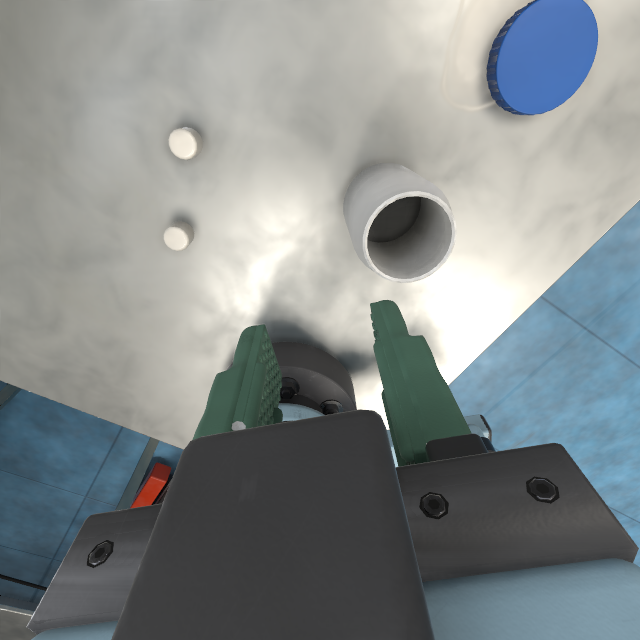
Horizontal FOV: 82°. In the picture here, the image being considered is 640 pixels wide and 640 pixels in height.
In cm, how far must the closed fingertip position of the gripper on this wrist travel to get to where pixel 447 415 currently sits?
7.5

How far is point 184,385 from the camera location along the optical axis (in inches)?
16.74

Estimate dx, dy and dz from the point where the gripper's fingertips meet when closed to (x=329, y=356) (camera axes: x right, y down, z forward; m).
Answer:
(0.009, 0.031, 0.245)

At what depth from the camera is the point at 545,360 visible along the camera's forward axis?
1.351 metres

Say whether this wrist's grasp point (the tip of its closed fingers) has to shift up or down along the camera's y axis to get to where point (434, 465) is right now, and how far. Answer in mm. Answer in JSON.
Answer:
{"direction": "down", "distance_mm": 18}

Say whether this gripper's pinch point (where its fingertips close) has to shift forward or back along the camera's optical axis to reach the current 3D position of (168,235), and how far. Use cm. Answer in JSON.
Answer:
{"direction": "forward", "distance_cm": 15.8}

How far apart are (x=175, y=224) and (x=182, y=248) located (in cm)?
2.1

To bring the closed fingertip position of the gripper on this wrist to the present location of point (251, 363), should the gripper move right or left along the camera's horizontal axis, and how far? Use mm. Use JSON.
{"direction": "left", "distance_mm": 26}

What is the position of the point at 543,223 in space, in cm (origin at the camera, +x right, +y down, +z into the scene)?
(20.7, -8.9, 34.2)

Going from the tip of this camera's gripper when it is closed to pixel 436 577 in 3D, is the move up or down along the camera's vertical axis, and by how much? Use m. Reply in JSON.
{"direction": "down", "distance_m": 0.029}

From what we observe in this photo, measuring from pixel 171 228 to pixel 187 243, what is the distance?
0.057 ft

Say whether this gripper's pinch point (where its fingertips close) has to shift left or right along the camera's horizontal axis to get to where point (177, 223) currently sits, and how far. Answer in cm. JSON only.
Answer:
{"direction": "left", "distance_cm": 12.6}

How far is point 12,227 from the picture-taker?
0.331 meters

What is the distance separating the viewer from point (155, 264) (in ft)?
1.153

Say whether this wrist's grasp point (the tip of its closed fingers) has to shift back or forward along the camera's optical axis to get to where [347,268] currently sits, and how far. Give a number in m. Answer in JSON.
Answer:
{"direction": "forward", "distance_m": 0.201}

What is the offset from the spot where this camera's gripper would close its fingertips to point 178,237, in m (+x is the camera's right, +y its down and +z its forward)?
(-0.123, -0.080, 0.159)

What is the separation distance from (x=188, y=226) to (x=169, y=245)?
24 millimetres

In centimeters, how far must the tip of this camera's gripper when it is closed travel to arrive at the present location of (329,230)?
20.3

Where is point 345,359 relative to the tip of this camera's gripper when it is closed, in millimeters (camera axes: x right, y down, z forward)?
(27, 35, 255)

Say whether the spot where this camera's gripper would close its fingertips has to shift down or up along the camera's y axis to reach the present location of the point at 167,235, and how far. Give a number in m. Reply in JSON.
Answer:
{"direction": "up", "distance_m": 0.081}
